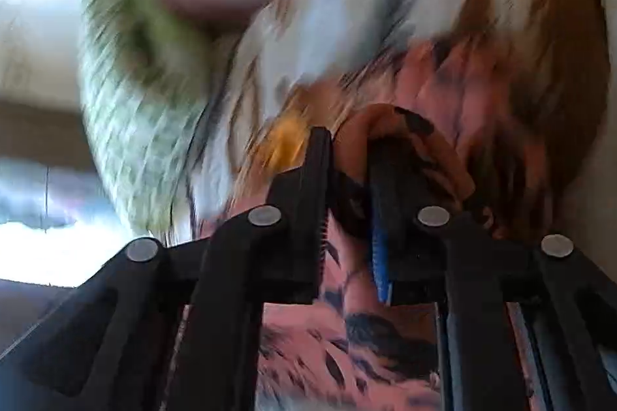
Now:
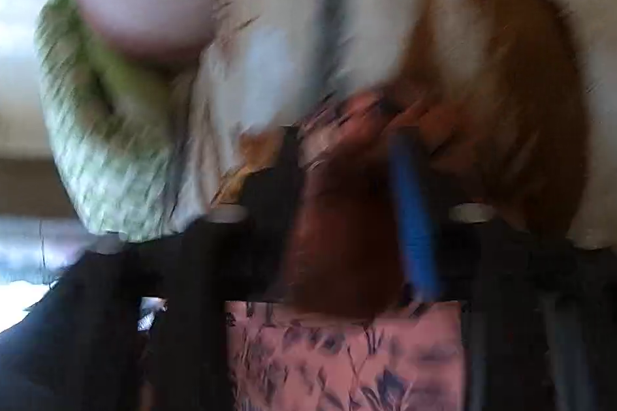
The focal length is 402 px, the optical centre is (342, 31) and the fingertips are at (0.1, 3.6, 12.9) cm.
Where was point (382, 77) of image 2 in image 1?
[441, 30]
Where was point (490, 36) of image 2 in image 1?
out of view
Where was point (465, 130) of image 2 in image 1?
[504, 66]
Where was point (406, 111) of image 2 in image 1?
[455, 52]
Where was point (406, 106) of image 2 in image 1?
[456, 47]
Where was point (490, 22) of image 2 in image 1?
out of view
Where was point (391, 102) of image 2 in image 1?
[445, 48]
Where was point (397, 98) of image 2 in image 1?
[450, 44]
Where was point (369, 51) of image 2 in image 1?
[432, 8]
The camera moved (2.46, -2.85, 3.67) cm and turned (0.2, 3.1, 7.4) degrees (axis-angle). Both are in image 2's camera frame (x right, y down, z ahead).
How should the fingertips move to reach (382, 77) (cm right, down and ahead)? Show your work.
In image 1: (441, 30)
Lens distortion: small
With the camera's turn undone = (441, 30) rotated by (-0.2, -3.1, -7.4) degrees = (417, 20)
Disparity in y = 20 - 77 = -57 px
Pixels from centre = 20 - 31 = -11 px
Depth = (focal length * move down - pixels from centre * move ahead) / disparity = (402 * (-2.85) - (-11) * 3.67) / (-57) = (-1145.7 - (-40.37)) / (-57) = -1105.33 / (-57) = 19.4 cm
Right of the camera = (x - centre x) * depth / focal length = (382 - 342) * 19.4 / 402 = 1.9 cm
Down from the camera = (y - centre y) * depth / focal length = (77 - 31) * 19.4 / 402 = 2.2 cm
Offset = (right, down, depth) - fingertips = (1.9, 2.2, 19.4) - (0.1, 3.6, 12.9) = (1.8, -1.4, 6.5) cm
Between the fingers? no
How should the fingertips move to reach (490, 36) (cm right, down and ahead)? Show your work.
In image 1: out of view, so can't triangulate
Depth ~ 14.7 cm
Right of the camera ~ 5.7 cm
Down from the camera ~ 0.2 cm
Offset = (right, down, depth) - fingertips = (5.7, 0.2, 14.7) - (0.1, 3.6, 12.9) = (5.6, -3.4, 1.8) cm
Between the fingers? no
